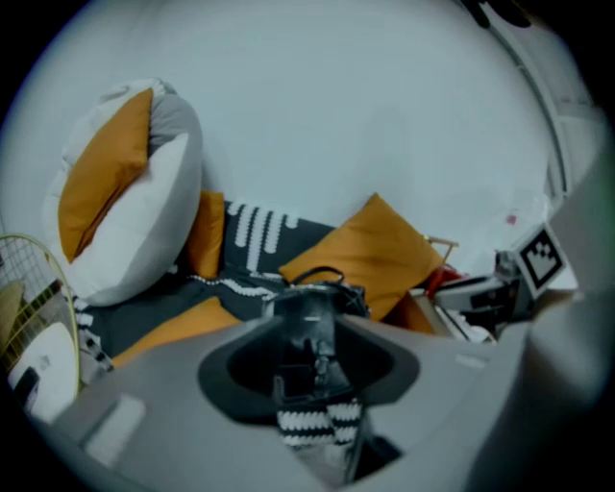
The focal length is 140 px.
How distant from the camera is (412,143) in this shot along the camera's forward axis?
464mm

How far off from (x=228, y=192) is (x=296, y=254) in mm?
418

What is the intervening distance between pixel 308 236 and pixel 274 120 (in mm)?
497

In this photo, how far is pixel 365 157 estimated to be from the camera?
0.512m

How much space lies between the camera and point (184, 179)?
0.900ft

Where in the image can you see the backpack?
(315, 306)

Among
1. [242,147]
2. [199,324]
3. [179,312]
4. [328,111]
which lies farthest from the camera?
[242,147]

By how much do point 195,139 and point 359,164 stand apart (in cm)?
57.8

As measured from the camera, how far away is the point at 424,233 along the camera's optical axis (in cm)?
64.6

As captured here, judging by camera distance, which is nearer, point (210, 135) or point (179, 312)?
point (179, 312)

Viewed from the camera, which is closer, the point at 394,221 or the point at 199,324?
the point at 199,324

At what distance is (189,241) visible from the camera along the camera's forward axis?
17.97 inches

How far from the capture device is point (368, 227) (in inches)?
19.90

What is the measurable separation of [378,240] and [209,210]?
0.605m

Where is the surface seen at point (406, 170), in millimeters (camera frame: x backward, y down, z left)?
(-521, -332, -431)

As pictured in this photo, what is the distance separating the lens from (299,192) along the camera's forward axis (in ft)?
1.925

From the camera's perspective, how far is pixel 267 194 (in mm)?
592

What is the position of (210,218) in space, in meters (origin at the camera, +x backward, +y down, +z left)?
(-0.466, -0.101, 0.353)
